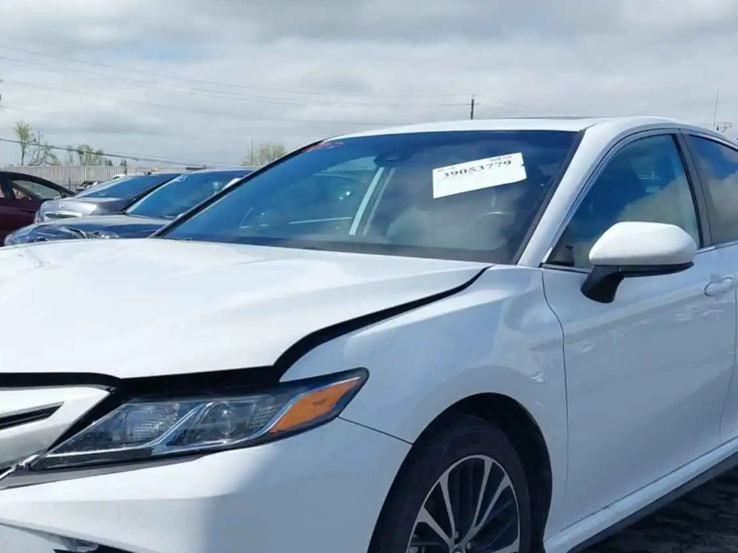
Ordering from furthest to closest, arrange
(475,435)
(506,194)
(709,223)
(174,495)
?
(709,223), (506,194), (475,435), (174,495)

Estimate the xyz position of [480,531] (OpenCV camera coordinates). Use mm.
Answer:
(308, 706, 2908)

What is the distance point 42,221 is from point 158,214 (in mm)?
2433

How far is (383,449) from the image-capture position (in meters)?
2.48

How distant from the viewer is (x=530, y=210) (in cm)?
343

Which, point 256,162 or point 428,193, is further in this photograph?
point 256,162

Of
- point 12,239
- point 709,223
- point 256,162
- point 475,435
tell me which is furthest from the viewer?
point 256,162

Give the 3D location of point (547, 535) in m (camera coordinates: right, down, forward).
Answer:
(0.54, 0.78, 3.18)

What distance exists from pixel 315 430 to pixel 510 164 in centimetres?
160

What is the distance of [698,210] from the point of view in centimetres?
427

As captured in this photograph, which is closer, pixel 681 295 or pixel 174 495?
pixel 174 495

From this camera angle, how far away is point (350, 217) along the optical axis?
3783 millimetres

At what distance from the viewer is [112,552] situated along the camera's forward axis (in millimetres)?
2241

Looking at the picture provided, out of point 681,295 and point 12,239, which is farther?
point 12,239

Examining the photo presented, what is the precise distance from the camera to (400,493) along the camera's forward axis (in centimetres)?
255

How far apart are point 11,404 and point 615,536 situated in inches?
106

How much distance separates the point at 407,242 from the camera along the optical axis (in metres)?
3.48

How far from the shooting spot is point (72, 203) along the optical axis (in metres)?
12.8

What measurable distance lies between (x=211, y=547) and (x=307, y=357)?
1.64 feet

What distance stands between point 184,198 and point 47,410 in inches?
343

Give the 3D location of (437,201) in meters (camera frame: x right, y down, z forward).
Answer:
(0.23, -0.25, 3.63)

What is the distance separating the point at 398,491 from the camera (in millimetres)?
2556

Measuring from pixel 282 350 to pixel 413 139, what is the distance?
74.1 inches
